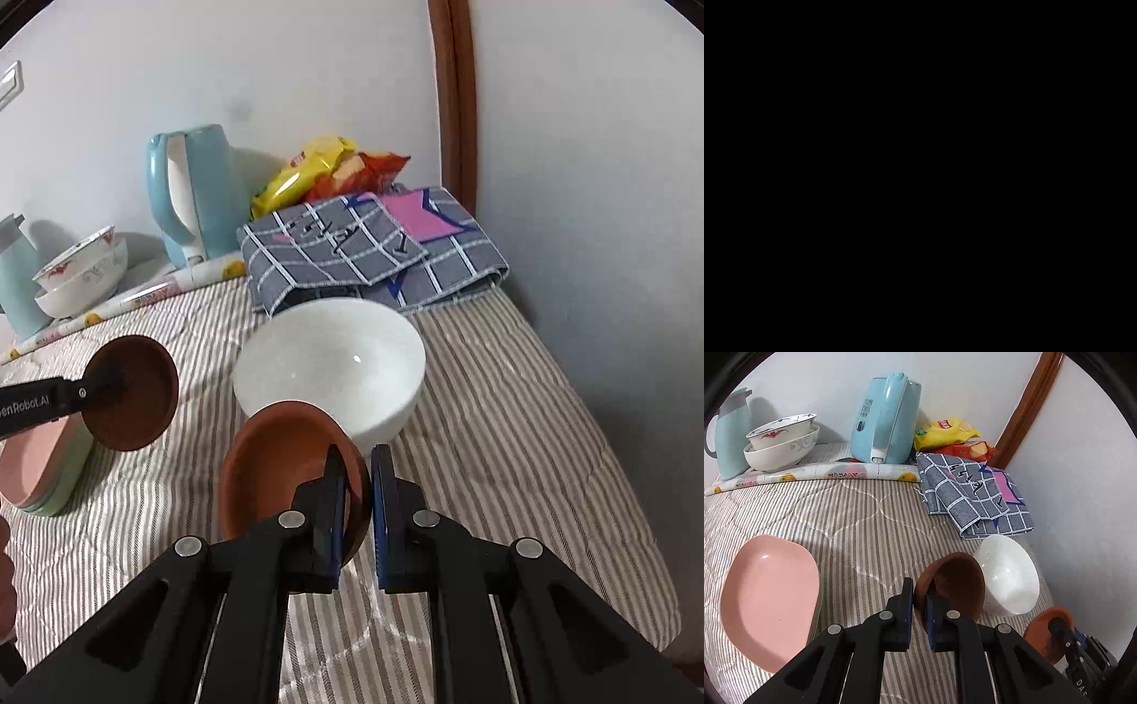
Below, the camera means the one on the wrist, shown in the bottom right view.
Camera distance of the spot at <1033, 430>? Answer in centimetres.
37.2 centimetres.
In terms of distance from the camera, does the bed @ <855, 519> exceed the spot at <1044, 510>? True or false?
False.
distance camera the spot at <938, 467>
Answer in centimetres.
28.2 centimetres.
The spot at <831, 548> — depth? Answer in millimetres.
206 millimetres.
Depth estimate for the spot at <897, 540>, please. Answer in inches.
9.7 inches.
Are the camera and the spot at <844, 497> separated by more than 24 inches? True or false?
False.
